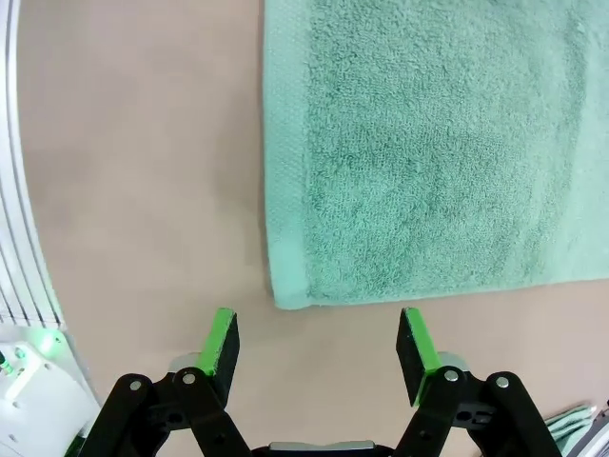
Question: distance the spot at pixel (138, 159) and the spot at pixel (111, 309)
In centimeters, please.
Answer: 9.1 centimeters

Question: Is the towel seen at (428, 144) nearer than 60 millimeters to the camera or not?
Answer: no

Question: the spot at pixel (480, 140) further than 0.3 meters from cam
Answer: no

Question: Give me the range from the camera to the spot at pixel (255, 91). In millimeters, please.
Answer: 138 millimeters

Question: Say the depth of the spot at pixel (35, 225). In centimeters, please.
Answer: 15.2 centimeters

